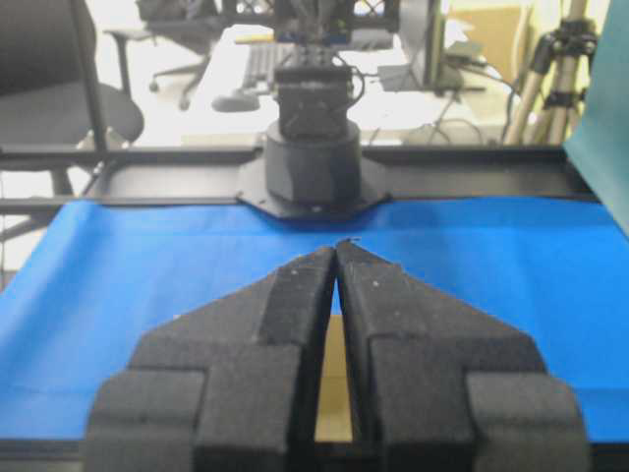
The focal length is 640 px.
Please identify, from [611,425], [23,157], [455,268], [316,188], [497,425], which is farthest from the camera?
[23,157]

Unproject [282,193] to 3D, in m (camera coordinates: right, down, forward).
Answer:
(-0.032, -0.059, 0.732)

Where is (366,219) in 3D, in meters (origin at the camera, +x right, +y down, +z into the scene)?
(0.061, -0.027, 0.701)

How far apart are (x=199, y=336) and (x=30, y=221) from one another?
775mm

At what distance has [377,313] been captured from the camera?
4.26 inches

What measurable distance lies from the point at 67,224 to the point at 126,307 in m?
0.191

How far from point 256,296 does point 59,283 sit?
0.551m

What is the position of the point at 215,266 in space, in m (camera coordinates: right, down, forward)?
(-0.094, 0.022, 0.636)

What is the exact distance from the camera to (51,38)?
5.636 ft

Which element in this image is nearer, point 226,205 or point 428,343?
point 428,343

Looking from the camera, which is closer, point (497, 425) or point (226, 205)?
point (497, 425)

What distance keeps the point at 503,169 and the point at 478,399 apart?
0.778 metres

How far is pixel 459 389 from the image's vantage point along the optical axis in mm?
80

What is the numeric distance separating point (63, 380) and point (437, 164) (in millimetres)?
535

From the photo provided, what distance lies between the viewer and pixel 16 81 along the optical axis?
5.620 feet

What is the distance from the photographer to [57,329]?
1.809 ft

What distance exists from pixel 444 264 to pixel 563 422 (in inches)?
21.72

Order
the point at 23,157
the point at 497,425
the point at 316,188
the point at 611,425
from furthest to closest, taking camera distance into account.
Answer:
the point at 23,157
the point at 316,188
the point at 611,425
the point at 497,425

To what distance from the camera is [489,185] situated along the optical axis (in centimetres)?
77.7

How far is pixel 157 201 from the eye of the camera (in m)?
0.758

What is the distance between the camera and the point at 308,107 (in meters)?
0.668

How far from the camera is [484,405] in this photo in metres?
0.079

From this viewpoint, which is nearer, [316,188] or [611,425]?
[611,425]
